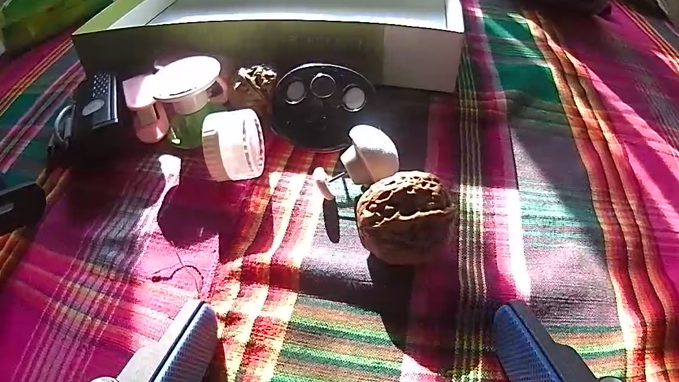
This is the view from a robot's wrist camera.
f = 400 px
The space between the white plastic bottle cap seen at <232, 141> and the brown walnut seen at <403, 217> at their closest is 5.0 centimeters.
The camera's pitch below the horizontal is 48 deg.
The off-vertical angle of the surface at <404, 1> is 87 deg.
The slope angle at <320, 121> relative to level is 35 deg.
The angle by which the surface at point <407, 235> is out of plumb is 28 deg.
